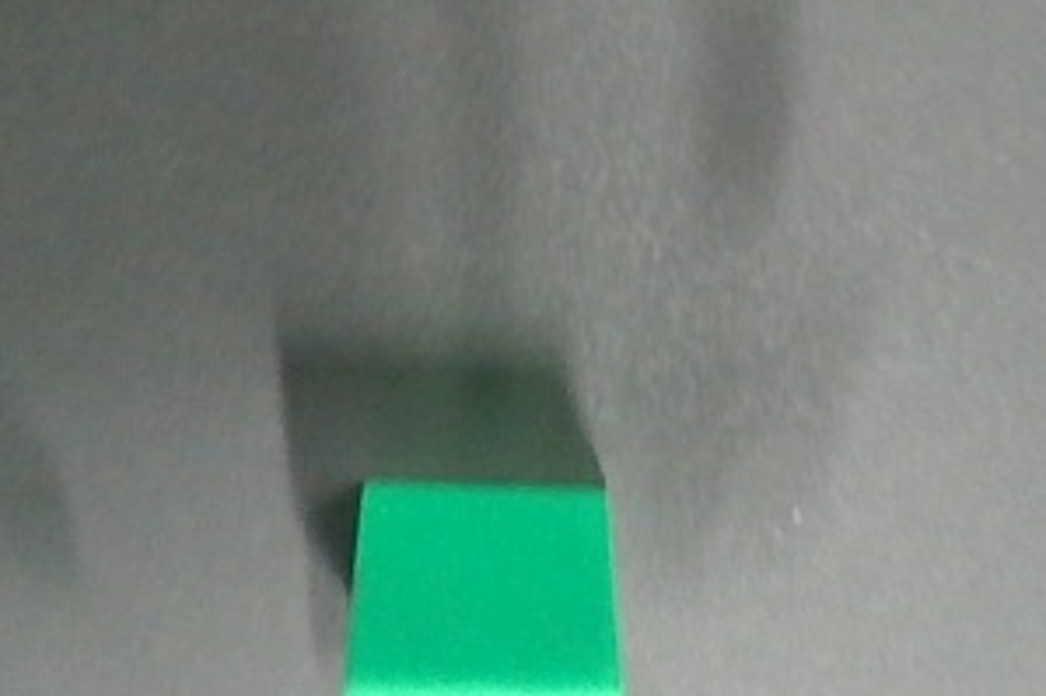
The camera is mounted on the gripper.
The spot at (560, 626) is two centimetres above the table.
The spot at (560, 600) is two centimetres above the table.
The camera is thirteen centimetres above the table.
